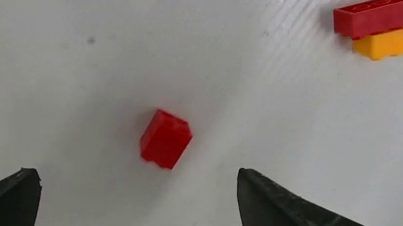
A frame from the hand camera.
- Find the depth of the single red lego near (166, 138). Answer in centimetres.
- 17.0 cm.
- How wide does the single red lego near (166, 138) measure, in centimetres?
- My estimate is 2.0 cm.
